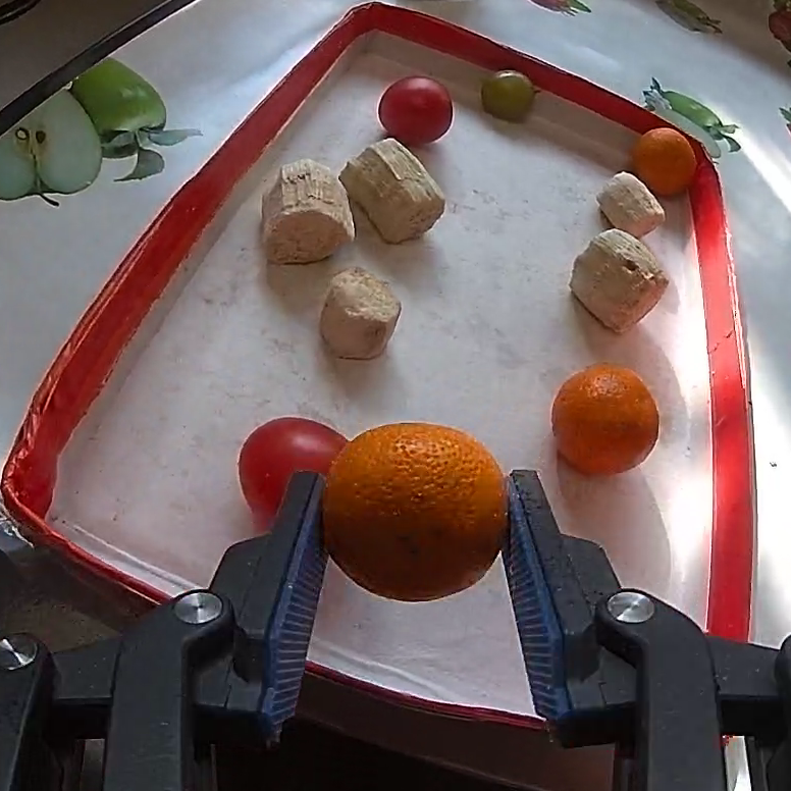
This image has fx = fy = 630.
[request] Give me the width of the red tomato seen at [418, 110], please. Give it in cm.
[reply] roughly 3.3 cm
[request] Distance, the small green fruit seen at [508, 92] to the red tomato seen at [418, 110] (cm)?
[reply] roughly 6.8 cm
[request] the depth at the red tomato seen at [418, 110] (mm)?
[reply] roughly 263 mm
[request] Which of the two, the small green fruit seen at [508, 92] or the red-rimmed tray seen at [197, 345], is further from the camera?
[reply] the small green fruit
